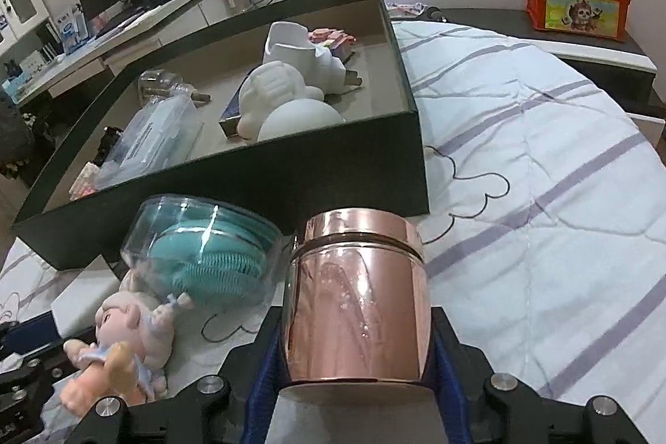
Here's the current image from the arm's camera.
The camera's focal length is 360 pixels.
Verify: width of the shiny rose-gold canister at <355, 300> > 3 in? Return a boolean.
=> False
